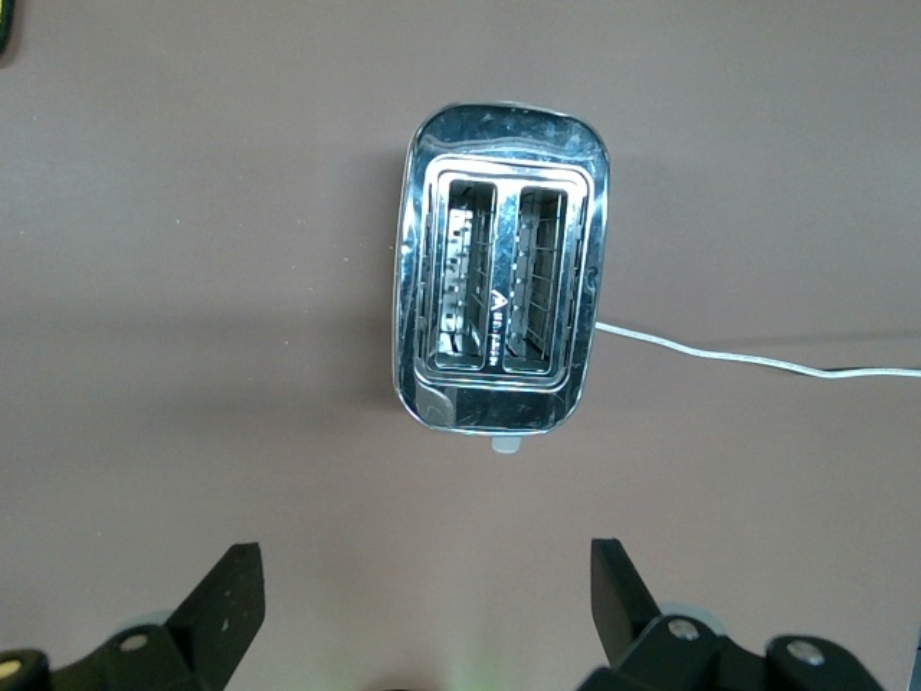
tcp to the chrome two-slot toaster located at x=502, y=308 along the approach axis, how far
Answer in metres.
0.265 metres
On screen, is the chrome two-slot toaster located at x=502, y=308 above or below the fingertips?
above
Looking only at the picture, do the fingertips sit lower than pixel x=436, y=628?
no
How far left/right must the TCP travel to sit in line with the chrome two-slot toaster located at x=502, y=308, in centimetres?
right 4.3 centimetres
